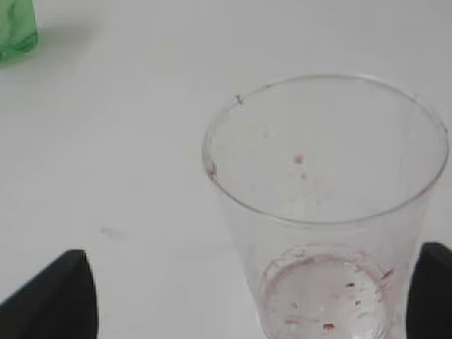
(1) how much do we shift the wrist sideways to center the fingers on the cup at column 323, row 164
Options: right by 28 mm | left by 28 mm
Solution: right by 28 mm
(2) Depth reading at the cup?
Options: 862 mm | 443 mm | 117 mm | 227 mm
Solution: 227 mm
